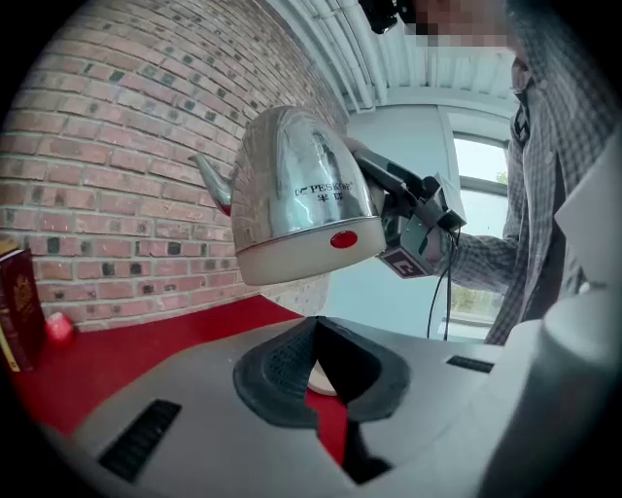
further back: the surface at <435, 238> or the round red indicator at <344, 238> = surface at <435, 238>
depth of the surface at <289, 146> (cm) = 9.9
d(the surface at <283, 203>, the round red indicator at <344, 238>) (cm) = 4.7
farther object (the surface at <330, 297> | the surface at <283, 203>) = surface at <330, 297>
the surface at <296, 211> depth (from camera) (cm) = 9.5
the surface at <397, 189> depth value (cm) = 16.4
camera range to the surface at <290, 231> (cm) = 9.3
